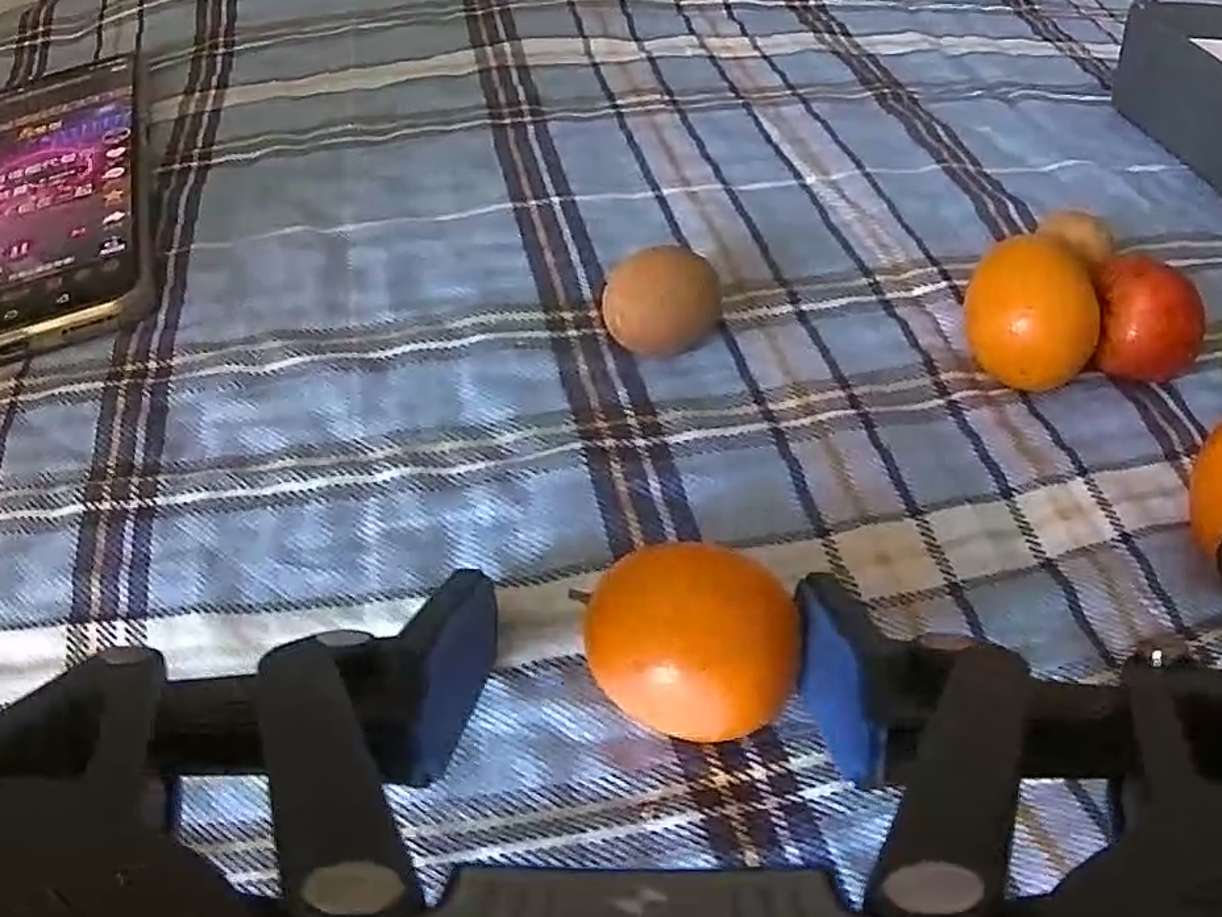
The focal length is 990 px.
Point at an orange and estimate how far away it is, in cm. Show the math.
Pixel: (688, 630)
Edge pixels: (691, 543), (691, 739)
Size in pixels = 739 − 543 = 196 px
True size ≈ 3.0 cm
Distance = focal length × true size / size in pixels = 990 × 3.0 / 196 = 15.2 cm
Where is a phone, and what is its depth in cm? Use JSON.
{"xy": [37, 225], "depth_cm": 24.1}
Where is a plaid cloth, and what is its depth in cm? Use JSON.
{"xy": [418, 124], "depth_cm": 29.4}
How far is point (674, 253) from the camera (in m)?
0.215
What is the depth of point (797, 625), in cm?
14.6
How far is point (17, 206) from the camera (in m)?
0.248
